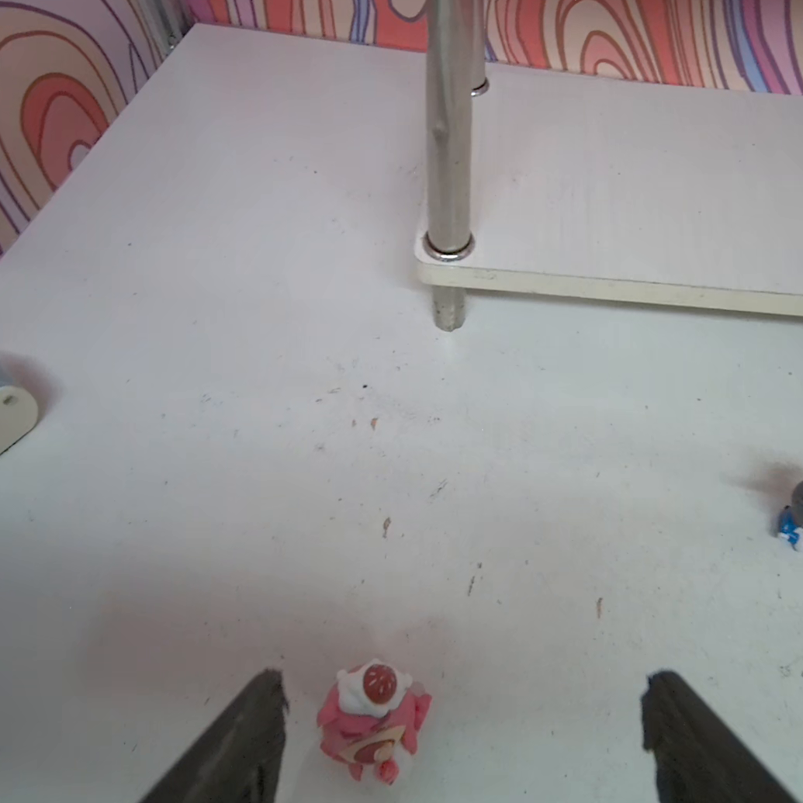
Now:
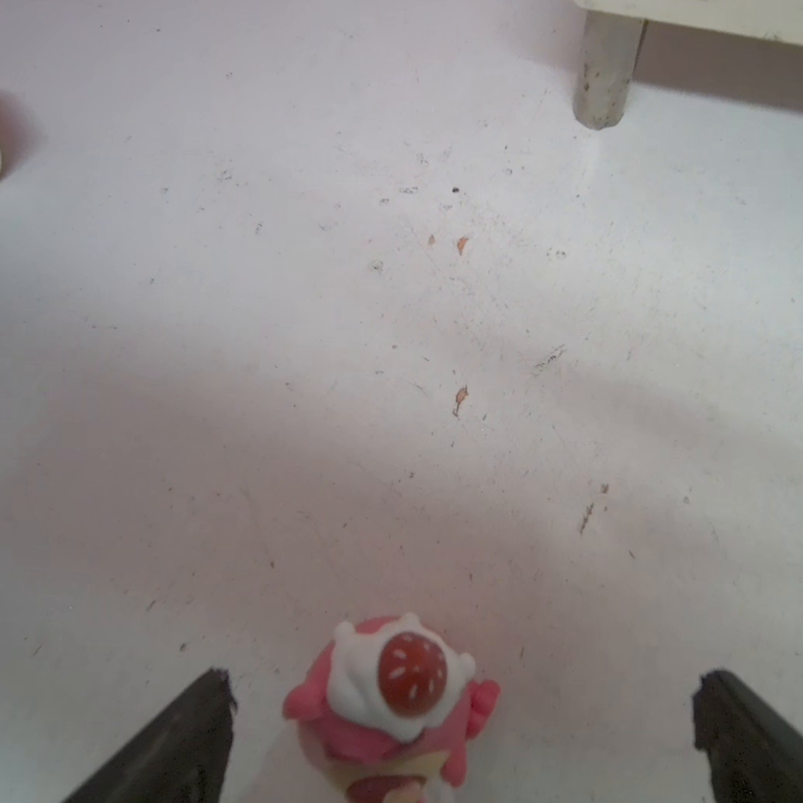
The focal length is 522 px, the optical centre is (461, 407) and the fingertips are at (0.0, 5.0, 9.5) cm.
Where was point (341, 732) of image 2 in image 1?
[348, 721]
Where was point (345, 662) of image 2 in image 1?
[345, 686]
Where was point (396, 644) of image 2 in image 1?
[370, 670]
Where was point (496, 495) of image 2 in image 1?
[416, 582]
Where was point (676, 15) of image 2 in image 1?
[477, 285]
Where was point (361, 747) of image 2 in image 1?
[359, 726]
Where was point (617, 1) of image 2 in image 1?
[444, 280]
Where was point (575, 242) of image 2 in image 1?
[444, 410]
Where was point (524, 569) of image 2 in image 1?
[438, 624]
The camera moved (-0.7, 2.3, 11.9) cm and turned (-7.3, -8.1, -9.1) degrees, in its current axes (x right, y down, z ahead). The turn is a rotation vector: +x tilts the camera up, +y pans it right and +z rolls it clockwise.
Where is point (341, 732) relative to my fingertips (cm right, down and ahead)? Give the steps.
Match in image 1: (348, 721)
Lens distortion: small, but non-square pixels can throw off triangulation
Depth ≈ 9.9 cm
Right of the camera ≈ -2.3 cm
Down from the camera ≈ 5.8 cm
From the fingertips = (right, down, depth) - fingertips = (-2.3, 5.8, 9.9) - (0.0, 5.0, 9.5) = (-2.3, 0.8, 0.4) cm
Between the fingers? maybe
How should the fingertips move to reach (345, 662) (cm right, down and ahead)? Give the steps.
Match in image 1: (345, 686)
Lens distortion: small, but non-square pixels can throw off triangulation
Depth ≈ 10.1 cm
Right of the camera ≈ -2.3 cm
Down from the camera ≈ 4.6 cm
From the fingertips = (right, down, depth) - fingertips = (-2.3, 4.6, 10.1) - (0.0, 5.0, 9.5) = (-2.3, -0.4, 0.6) cm
Between the fingers? maybe
